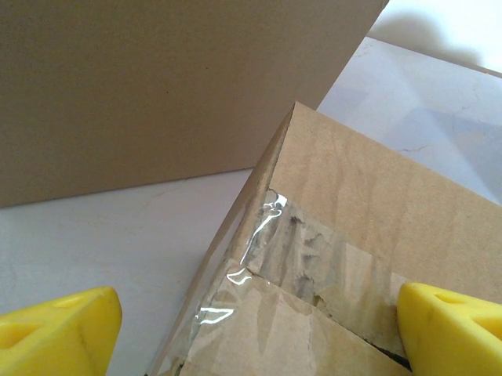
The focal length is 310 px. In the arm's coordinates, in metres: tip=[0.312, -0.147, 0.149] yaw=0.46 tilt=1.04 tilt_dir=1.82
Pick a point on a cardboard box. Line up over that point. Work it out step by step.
Cardboard box: at (124, 94)
Where the gripper would land: (256, 302)
Gap right in the picture ≈ -0.060 m
Gap up in the picture ≈ 0.106 m
Picture right, in the arm's axes = (cos(yaw), sin(yaw)) = (cos(0.46), sin(0.46)) = (0.896, 0.444)
Picture up, in the arm's axes = (-sin(yaw), cos(yaw)) = (-0.444, 0.896)
Move = gap right × picture right + gap up × picture up = -0.060 × (0.896, 0.444) + 0.106 × (-0.444, 0.896) = (-0.101, 0.068) m
Goal = tip + move = (0.312, -0.147) + (-0.101, 0.068) = (0.211, -0.079) m
Length of the move = √((-0.101)² + 0.068²) = 0.122 m
Lined up before the move (within 0.02 m)? 0.122 ≥ 0.02, so no
